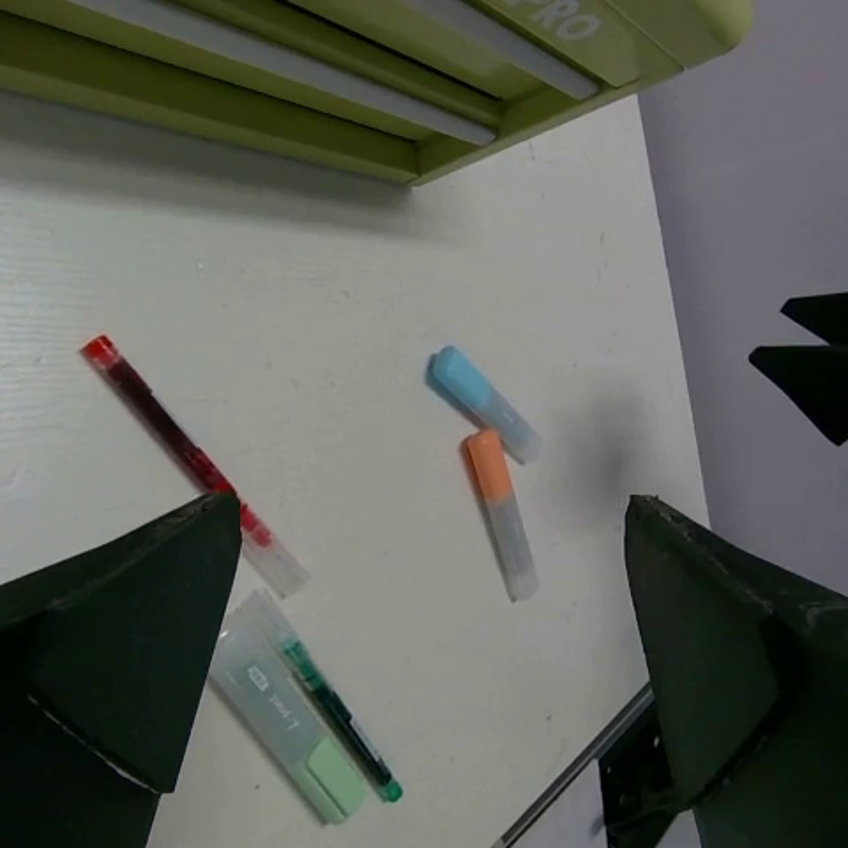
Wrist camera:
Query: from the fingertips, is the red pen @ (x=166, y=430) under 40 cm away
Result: Yes
